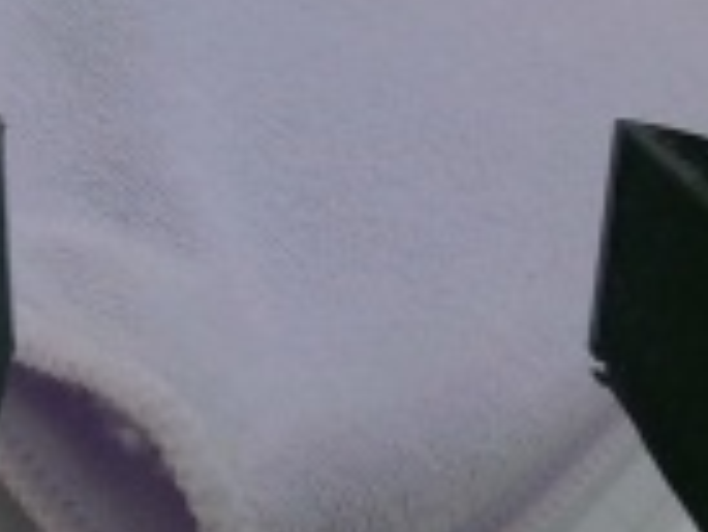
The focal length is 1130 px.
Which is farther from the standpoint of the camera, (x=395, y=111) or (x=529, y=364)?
(x=395, y=111)

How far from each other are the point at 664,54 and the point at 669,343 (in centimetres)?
16.4

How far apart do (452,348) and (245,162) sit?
45 millimetres

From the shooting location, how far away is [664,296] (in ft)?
0.319

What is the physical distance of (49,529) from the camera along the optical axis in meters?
0.110

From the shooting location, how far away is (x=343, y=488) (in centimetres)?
11.9

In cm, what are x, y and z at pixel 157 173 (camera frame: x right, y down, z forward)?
(-3.2, -1.5, 18.0)

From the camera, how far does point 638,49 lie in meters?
0.246

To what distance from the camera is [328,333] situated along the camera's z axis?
160 mm

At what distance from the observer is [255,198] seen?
178mm

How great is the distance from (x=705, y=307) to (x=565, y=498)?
0.078 meters

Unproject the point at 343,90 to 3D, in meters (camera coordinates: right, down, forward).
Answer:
(-0.002, -0.032, 0.202)

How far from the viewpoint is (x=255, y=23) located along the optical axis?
8.04 inches

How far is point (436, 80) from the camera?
217 millimetres

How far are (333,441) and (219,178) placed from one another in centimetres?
6.4

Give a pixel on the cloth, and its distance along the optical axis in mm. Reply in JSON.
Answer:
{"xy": [240, 281], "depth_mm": 168}
